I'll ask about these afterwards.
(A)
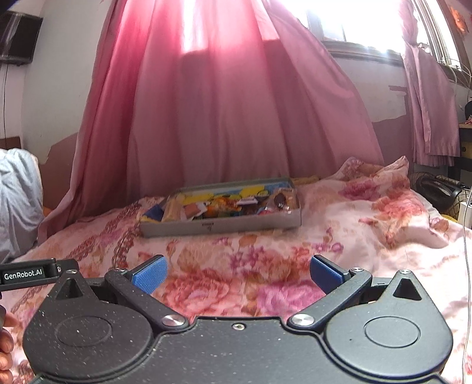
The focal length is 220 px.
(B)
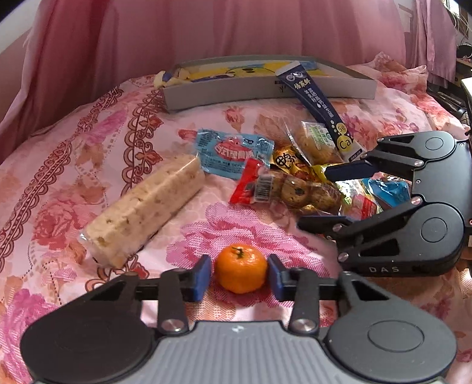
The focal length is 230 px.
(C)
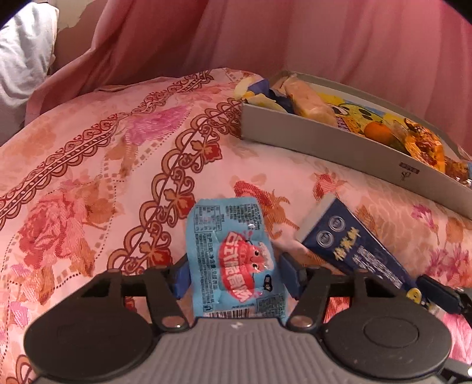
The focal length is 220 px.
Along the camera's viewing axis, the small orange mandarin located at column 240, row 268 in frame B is 13 centimetres out.
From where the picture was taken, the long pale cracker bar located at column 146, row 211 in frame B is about 17 centimetres away.
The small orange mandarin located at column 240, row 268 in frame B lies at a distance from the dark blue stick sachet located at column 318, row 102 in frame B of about 24 centimetres.
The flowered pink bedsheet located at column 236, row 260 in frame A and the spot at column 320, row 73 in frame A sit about 52 centimetres from each other.
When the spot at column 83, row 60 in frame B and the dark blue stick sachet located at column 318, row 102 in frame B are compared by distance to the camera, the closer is the dark blue stick sachet located at column 318, row 102 in frame B.
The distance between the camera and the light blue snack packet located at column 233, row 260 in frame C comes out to 13 centimetres.
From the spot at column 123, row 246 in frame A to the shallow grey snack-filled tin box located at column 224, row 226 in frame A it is 23 centimetres.
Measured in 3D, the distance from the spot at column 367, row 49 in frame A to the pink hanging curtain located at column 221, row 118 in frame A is 64 centimetres.
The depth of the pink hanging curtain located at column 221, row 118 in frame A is 69 centimetres.
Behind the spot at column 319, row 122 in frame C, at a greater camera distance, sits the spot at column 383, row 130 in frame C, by 3 centimetres.
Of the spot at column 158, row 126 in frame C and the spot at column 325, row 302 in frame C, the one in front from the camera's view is the spot at column 325, row 302 in frame C.
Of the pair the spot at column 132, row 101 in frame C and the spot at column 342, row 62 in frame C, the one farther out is the spot at column 342, row 62 in frame C.
